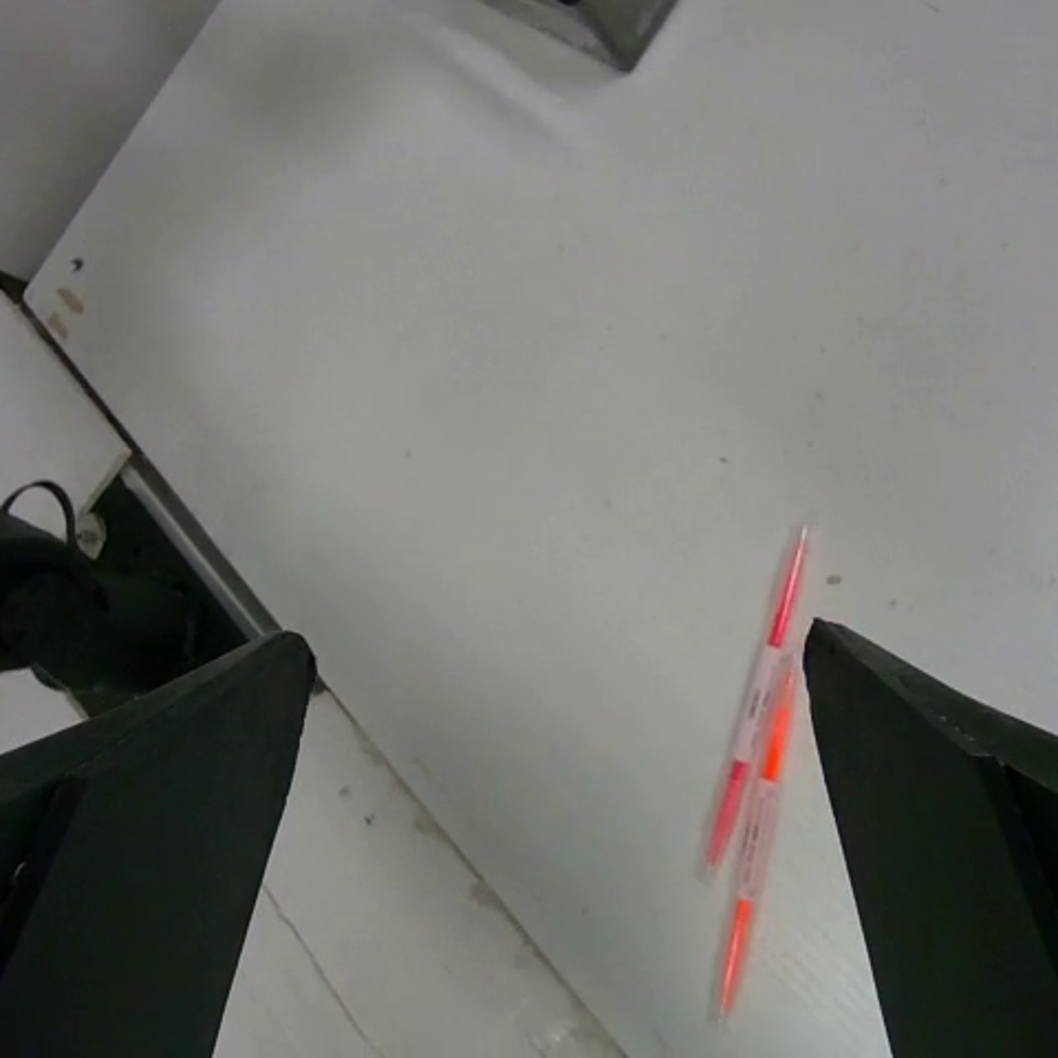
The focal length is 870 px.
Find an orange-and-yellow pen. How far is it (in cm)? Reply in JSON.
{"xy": [754, 849], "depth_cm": 35.1}
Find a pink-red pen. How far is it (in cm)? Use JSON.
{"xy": [754, 704], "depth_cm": 36.0}
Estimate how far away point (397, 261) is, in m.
0.47
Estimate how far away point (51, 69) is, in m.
0.55
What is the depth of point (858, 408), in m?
0.36
